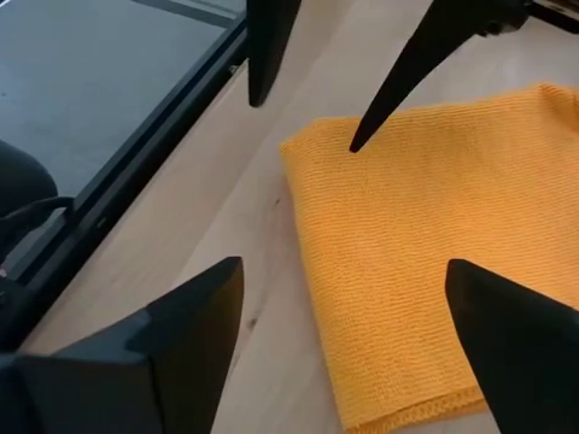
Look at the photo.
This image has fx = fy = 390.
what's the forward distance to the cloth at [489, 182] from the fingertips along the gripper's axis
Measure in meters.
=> Around 0.118 meters.
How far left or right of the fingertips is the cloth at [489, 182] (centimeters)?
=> 8.9 centimeters right.
